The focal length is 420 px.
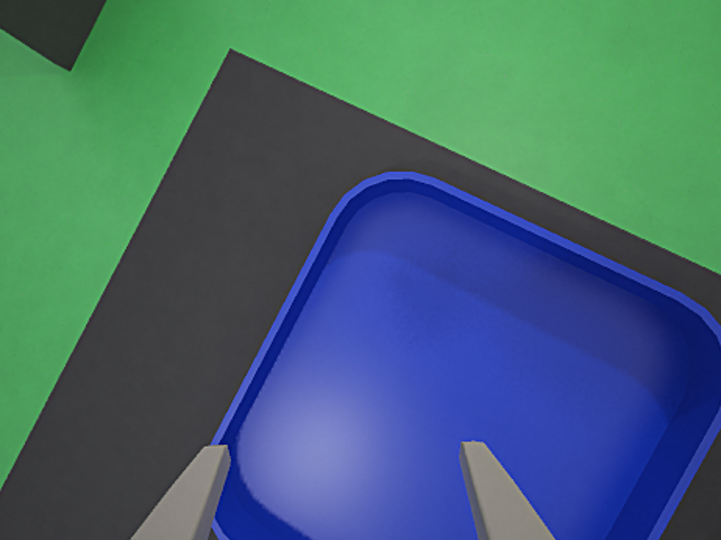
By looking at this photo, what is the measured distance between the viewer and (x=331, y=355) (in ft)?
0.915

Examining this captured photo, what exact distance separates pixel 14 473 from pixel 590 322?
16.66 inches

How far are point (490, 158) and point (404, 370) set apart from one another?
3.198 feet

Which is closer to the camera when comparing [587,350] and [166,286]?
[587,350]

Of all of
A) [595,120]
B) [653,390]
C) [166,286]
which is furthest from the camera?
[595,120]

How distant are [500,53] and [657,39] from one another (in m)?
0.380

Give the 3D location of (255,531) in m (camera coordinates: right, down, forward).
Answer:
(-0.068, 0.170, 0.268)

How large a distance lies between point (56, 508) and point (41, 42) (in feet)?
4.691

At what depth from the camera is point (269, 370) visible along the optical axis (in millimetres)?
281

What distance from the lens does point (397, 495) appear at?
26.5cm

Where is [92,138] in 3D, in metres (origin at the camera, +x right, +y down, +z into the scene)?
(-0.836, -0.411, 1.311)

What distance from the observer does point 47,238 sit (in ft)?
4.291

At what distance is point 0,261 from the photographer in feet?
4.356

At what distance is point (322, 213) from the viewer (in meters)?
0.291

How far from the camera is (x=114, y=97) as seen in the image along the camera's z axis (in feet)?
4.301

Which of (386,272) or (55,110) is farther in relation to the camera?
(55,110)

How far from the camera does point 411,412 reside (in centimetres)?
26.8
